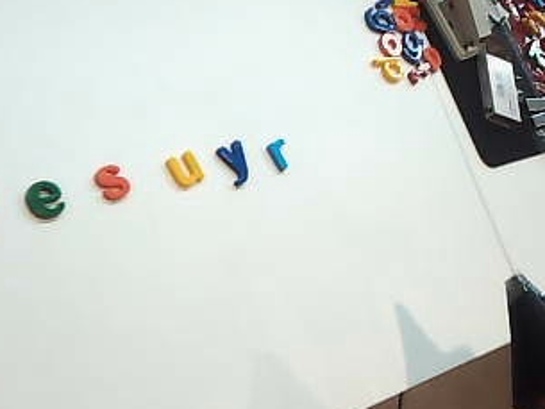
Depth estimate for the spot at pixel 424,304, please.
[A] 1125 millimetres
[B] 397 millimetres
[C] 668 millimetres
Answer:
[C]
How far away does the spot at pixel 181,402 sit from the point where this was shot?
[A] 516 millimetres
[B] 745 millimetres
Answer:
[A]
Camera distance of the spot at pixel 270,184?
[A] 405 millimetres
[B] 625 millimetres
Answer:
[B]
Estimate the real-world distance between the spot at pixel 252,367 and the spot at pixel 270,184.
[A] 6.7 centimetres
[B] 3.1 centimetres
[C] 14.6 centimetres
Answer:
[C]
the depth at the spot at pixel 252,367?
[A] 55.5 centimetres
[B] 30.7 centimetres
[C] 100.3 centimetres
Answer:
[A]
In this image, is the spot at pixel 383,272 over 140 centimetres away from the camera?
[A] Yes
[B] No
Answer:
[B]
